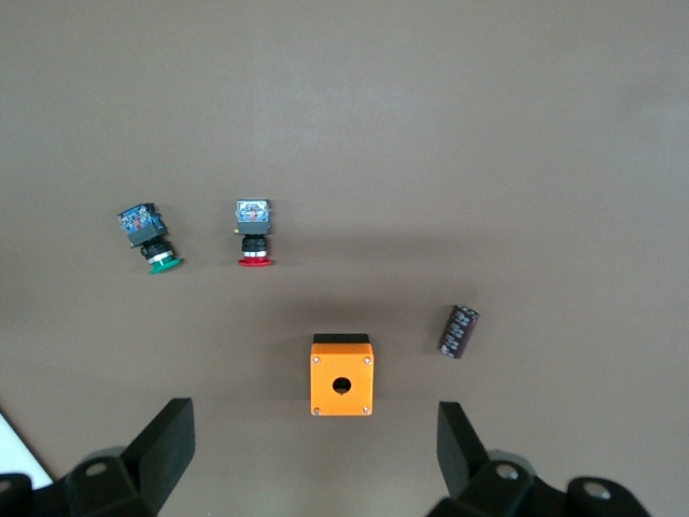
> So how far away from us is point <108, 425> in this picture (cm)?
It's 55.7 cm away.
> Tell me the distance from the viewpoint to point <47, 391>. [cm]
The camera is 54.2 cm from point <47, 391>.
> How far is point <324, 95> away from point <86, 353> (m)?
About 0.440 m, straight-line.
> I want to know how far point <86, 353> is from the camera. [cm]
About 53.1 cm.
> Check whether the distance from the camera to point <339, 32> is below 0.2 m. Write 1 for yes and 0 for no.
0
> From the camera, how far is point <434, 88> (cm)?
It's about 47.3 cm away.
